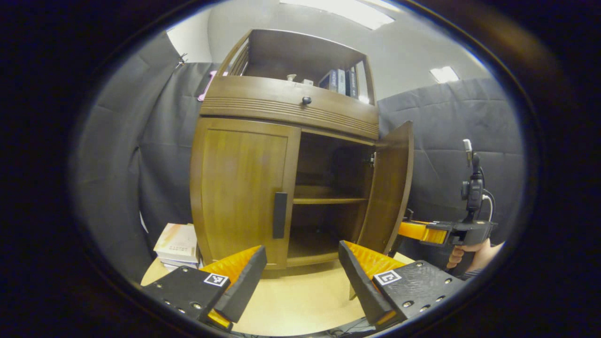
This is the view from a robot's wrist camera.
The camera is separated from the brown double-door shoe cabinet at <291, 112> by 39.6 centimeters.
The range from the camera to the point at <396, 263> is 8.2 centimeters.
Relative to the point at <368, 234>, the point at <313, 276> is further back by 8.7 centimeters.
From the brown double-door shoe cabinet at <291, 112> to the point at <340, 118> it is 16.0 centimeters.
The z-distance from the camera to the point at <340, 118> is 44.1 centimeters.
The distance of the point at <304, 197> from the point at <335, 117> is about 31.0 centimeters.
The point at <373, 111> is at a depth of 47.6 centimeters.
The point at <335, 117> has a depth from the camera of 43.7 centimeters.
